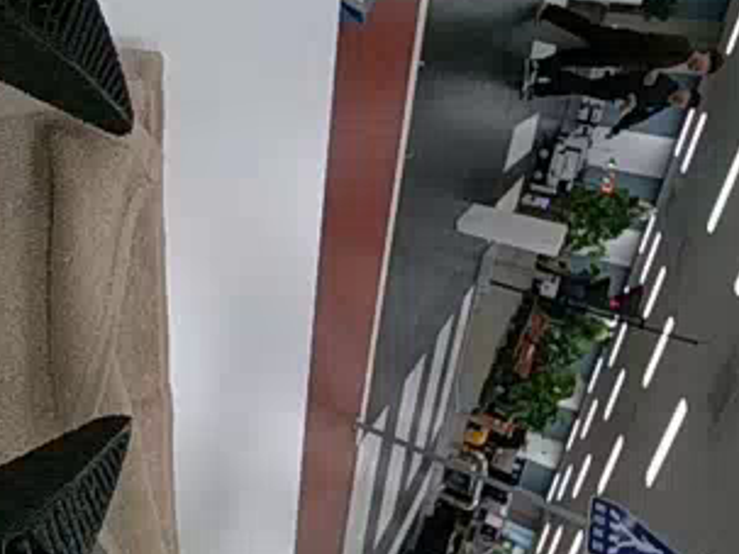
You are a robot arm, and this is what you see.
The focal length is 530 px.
How far away from the viewer does pixel (193, 274) sit? 1.1 ft
How far away from the viewer does pixel (347, 311) sit? 9.7 ft
How far away from the viewer does pixel (30, 133) sit? 0.7 ft
How far away from the viewer does pixel (201, 455) sit? 1.3 ft
How far away from the viewer does pixel (398, 508) sit? 20.6 ft
